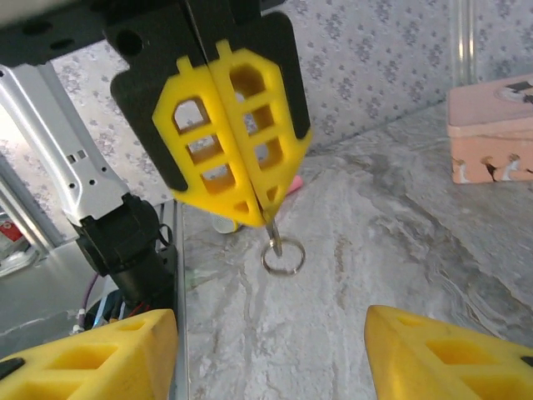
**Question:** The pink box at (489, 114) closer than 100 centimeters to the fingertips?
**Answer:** yep

